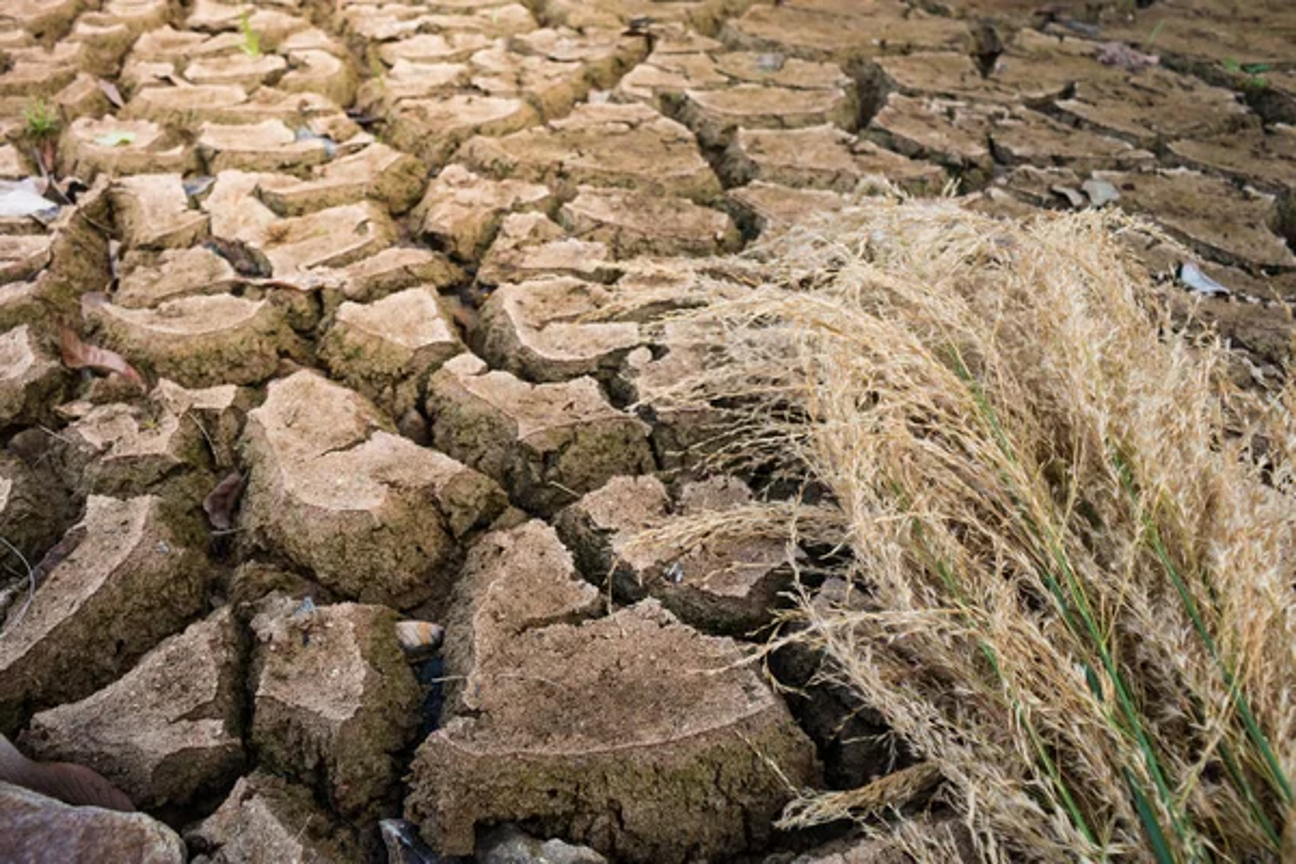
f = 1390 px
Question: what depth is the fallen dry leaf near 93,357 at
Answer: Its depth is about 0.938 m.

